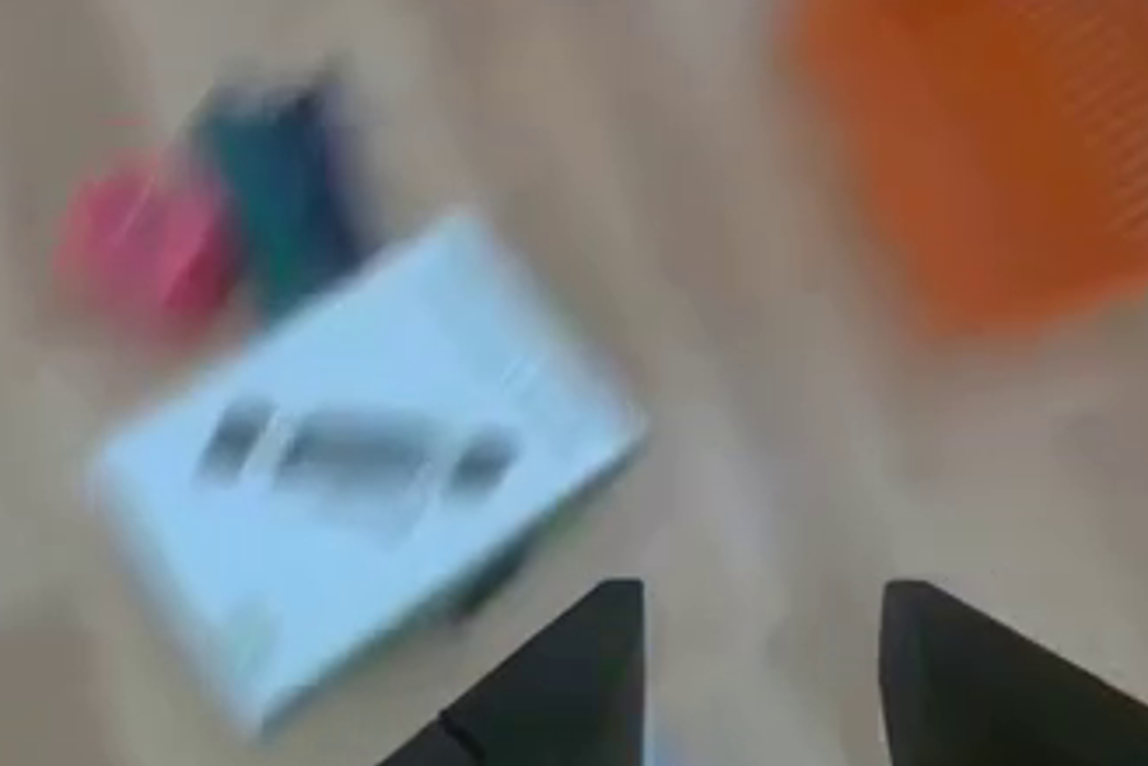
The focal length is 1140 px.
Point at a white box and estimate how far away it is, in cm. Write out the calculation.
Pixel: (362, 459)
Opposite edges: (159, 601), (561, 327)
Size in the image = √((561 − 159)² + (601 − 327)²) = 486 px
True size ≈ 12.1 cm
Distance = focal length × true size / size in the image = 1140 × 12.1 / 486 = 28.4 cm
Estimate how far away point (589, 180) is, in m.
0.360
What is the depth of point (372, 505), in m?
0.284
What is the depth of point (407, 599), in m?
0.277
